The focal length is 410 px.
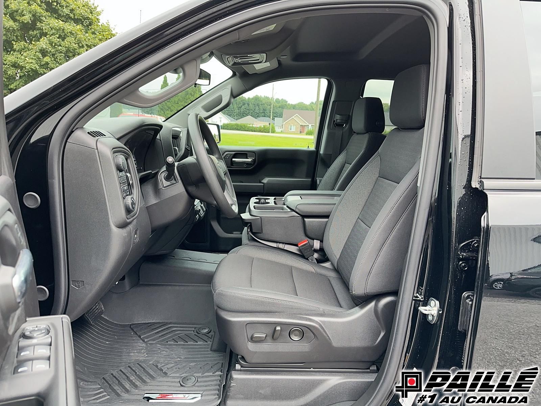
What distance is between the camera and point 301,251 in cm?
216

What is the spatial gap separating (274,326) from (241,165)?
7.06ft

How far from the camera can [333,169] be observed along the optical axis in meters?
3.01

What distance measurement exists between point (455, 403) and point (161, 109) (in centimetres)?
224

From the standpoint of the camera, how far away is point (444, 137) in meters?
1.07

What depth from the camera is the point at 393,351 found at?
1162 millimetres

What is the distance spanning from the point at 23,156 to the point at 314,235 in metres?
1.47

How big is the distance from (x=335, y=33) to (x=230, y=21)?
1.69 metres

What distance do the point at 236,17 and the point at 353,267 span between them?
3.02 ft

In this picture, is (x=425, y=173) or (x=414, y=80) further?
(x=414, y=80)

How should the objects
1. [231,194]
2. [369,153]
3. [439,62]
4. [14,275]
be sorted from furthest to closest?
[369,153] > [231,194] > [439,62] > [14,275]

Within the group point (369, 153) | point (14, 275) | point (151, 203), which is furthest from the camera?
point (369, 153)

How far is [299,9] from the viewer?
1187 mm

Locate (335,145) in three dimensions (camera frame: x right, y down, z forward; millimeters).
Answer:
(543, -478, 3428)

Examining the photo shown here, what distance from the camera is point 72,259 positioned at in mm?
1310

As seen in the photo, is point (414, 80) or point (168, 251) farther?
point (168, 251)

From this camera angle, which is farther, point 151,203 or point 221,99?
point 221,99

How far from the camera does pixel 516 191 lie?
3.20 ft

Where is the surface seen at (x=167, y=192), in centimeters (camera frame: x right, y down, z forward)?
(-45, -5, 180)

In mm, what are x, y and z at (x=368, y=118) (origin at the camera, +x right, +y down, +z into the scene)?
(626, -536, 2621)

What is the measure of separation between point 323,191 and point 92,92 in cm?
165

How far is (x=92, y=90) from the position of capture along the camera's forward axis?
1172 mm

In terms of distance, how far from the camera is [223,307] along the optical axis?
1.38m
